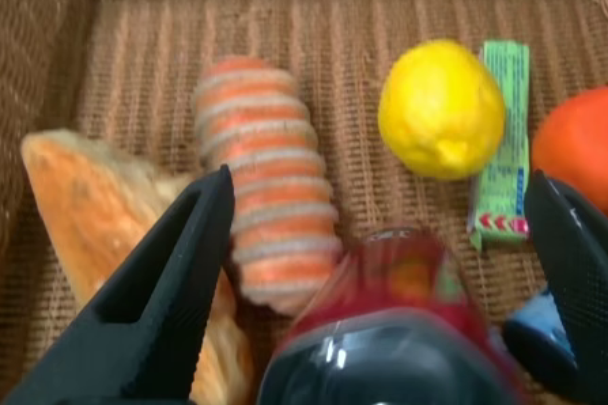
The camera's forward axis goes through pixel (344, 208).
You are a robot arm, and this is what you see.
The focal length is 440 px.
Please state where the green gum pack is relative to the camera as three numbers (x, y, z) in millimetres, using axes x right, y down, z forward. [82, 8, 237]
Hey, could you tell me where the lemon sits relative to the gripper camera? Give me x, y, z in millimetres, with the axes defined as x right, y down, z forward. [47, -48, 211]
